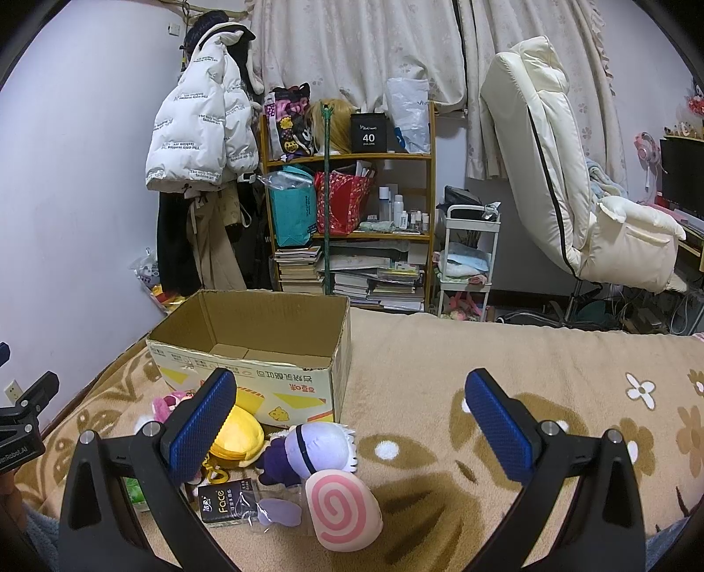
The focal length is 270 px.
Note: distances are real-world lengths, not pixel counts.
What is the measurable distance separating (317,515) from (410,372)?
0.843 ft

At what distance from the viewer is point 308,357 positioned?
41.6cm

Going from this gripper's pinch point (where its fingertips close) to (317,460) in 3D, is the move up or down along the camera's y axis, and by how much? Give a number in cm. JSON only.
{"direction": "down", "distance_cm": 12.5}

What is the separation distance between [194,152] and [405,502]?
100.4 centimetres

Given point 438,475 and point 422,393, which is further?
point 422,393

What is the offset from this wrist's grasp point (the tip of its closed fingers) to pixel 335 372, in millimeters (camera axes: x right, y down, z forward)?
(-16, 44, 137)

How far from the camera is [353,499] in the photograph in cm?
17.7

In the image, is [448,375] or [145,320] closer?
[448,375]

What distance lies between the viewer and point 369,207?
1.219 meters

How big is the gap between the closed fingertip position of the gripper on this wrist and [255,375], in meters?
0.167

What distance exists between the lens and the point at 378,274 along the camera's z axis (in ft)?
3.844

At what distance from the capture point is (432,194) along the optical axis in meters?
0.952

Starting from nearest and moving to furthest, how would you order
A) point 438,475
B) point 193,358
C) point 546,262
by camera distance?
point 438,475
point 193,358
point 546,262

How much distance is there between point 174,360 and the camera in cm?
27.1

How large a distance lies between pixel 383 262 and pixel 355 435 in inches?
36.76

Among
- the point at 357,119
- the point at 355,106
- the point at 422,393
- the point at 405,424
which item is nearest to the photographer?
the point at 405,424

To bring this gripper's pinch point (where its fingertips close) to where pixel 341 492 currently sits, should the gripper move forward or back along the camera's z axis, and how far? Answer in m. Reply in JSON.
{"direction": "forward", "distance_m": 0.055}

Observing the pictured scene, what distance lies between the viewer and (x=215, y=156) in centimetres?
75.7

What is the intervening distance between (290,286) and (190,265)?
0.473m

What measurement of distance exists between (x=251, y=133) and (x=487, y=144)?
98.1 centimetres

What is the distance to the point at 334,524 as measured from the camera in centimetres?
15.9

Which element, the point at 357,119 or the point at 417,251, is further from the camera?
the point at 417,251

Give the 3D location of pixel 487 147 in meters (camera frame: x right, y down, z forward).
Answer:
(0.589, -0.624, 0.945)

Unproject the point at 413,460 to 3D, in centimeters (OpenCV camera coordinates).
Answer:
(7.0, 18.8, 25.7)

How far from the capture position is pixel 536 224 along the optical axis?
2.345ft

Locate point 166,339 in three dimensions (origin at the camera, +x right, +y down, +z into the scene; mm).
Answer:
(-254, 65, 308)

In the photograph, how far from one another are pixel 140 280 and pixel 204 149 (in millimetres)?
660
